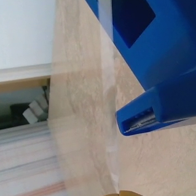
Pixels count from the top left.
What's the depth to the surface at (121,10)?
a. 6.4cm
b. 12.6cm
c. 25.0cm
b.
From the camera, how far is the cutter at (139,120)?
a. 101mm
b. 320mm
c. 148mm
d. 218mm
a.
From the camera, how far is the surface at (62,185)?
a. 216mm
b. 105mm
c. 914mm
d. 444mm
c.
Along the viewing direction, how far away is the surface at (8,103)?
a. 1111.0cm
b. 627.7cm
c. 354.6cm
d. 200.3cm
c.
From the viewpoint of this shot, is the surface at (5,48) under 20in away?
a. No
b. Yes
a.
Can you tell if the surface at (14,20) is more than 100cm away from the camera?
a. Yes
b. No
b.
